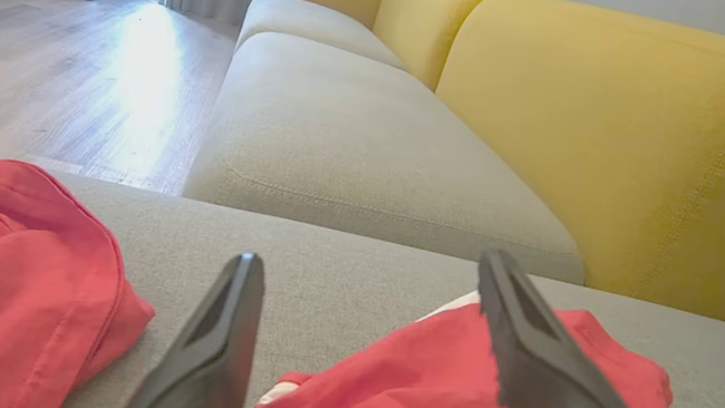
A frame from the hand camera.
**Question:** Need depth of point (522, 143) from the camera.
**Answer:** 112.3 centimetres

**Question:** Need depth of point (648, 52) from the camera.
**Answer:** 85.4 centimetres

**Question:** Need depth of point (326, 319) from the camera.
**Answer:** 35.7 centimetres

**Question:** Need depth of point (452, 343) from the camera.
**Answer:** 32.7 centimetres

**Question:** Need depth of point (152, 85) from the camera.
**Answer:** 197.0 centimetres

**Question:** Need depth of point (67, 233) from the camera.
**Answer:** 29.0 centimetres

